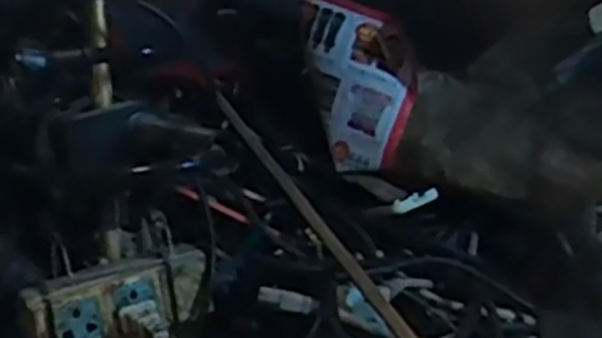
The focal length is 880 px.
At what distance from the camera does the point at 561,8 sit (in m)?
0.783

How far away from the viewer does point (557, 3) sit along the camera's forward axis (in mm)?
782

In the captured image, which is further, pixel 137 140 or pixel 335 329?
pixel 335 329

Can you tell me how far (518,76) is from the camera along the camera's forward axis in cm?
83.3

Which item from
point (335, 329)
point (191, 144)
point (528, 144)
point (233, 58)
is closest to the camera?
point (191, 144)

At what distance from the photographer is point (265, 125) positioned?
84.6 centimetres

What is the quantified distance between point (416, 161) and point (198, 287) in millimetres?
256

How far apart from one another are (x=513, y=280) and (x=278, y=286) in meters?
0.209

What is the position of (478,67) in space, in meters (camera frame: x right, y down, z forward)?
(0.170, -0.097, 0.844)

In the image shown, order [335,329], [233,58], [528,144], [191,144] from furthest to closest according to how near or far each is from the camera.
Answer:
[233,58]
[528,144]
[335,329]
[191,144]

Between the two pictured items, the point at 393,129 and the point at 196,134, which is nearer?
the point at 196,134

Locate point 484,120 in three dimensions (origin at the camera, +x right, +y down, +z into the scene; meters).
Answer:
(0.178, -0.048, 0.861)

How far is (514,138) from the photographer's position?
29.63 inches

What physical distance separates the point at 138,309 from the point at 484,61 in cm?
42.9

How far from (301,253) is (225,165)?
17.4 centimetres

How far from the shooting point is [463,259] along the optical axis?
74.0 centimetres

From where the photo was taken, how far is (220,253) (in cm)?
67.6

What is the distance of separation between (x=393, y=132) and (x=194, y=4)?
1.054 ft

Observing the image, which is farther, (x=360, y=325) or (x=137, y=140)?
(x=360, y=325)

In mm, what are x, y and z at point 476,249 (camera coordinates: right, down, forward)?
(158, 73, 801)

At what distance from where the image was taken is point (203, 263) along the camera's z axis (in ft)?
2.054

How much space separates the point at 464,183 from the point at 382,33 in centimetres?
15.8

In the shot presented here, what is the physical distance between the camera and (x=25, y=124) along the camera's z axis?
591 millimetres
